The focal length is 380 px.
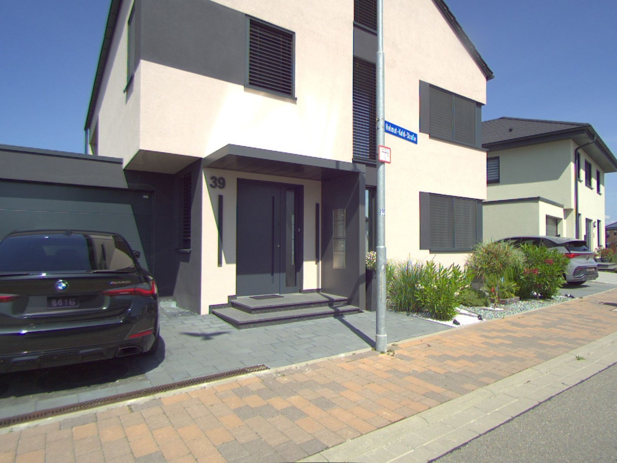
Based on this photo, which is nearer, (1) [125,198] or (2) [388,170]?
(1) [125,198]

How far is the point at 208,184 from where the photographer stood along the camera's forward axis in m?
6.87

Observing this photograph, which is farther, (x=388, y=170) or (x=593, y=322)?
(x=388, y=170)

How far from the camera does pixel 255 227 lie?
7.60m

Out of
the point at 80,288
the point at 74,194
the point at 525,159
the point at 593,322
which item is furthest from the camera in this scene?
the point at 525,159

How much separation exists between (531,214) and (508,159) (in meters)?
5.22

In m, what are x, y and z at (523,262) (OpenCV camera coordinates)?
(5.17, 0.71, 8.92)

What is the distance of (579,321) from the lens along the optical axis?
6441 mm

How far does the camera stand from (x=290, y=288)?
797 centimetres

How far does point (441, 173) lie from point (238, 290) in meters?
6.57

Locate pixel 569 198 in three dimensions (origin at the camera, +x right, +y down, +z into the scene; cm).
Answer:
(1172, -141, 1664)

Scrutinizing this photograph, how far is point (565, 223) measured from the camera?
1688 cm

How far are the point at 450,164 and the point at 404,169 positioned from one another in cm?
192

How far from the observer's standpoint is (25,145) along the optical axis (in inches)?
278

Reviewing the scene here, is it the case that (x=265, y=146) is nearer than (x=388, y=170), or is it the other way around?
(x=265, y=146)

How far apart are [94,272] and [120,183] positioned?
4965 mm

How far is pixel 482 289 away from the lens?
28.8ft

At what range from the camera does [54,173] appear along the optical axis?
288 inches

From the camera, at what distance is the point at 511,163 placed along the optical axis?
18.1 metres

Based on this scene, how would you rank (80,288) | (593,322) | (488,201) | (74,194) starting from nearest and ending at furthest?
(80,288)
(593,322)
(74,194)
(488,201)

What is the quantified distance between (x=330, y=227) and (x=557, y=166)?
46.6ft

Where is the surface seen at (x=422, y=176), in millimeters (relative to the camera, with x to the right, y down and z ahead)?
(3046, -1407, 10060)

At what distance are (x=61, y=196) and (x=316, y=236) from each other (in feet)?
16.6
